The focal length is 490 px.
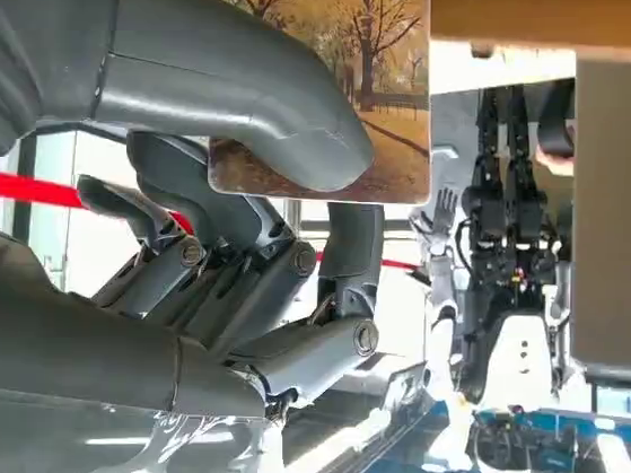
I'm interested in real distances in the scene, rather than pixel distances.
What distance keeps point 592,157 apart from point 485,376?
1.846 metres

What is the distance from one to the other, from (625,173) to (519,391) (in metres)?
1.880

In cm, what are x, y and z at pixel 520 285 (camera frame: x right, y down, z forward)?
(84.9, 20.1, 198.3)

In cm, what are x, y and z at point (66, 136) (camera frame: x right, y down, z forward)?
(-163.8, -66.2, 325.6)

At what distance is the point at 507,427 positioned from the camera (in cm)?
196.3

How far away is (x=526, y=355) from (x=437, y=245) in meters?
0.543

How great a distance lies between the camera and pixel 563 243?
6.762ft

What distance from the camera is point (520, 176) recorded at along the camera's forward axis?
205.2 cm

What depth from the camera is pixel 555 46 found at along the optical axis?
0.128m

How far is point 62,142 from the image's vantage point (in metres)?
3.263

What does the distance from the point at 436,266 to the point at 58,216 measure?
2497 mm

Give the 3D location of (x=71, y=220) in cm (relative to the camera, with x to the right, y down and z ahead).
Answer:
(-155.4, -10.1, 316.5)

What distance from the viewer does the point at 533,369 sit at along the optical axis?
6.069 ft

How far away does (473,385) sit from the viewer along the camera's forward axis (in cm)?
191.1

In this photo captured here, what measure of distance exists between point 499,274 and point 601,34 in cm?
197.3

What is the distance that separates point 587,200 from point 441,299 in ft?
5.872

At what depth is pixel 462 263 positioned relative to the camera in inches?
79.63

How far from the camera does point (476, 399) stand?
1.893 m
